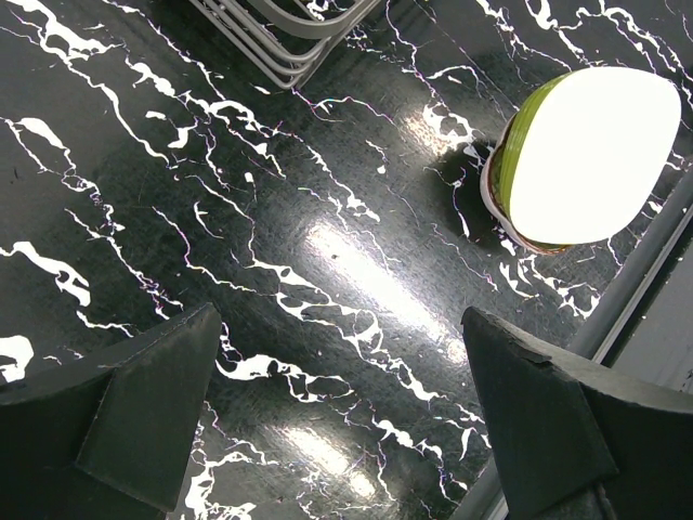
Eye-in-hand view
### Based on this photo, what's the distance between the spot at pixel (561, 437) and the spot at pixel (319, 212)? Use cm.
Approximately 21.7 centimetres.

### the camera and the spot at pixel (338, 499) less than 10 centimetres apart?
No.

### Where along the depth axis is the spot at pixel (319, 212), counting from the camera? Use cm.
Approximately 28.3 centimetres.

